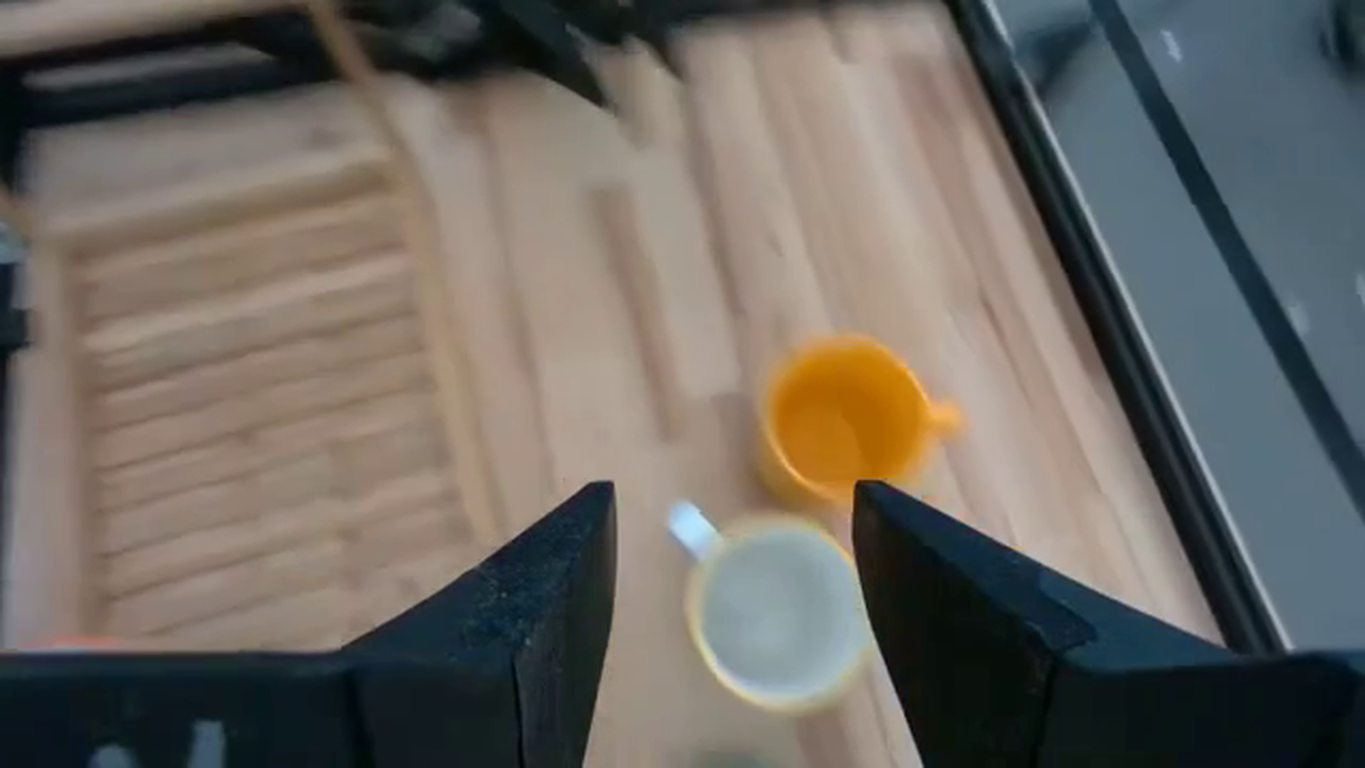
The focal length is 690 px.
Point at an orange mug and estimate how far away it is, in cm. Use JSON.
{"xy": [856, 423], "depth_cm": 44.2}
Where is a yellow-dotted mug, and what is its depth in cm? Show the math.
Location: (779, 630)
Opposite edges: (759, 516), (793, 712)
Apparent size = √((793 − 759)² + (712 − 516)²) = 199 px
Actual size ≈ 8.9 cm
Depth = focal length × actual size ÷ apparent size = 690 × 8.9 ÷ 199 = 30.9 cm
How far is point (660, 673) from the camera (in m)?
0.409
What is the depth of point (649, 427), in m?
0.456
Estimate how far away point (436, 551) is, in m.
0.423
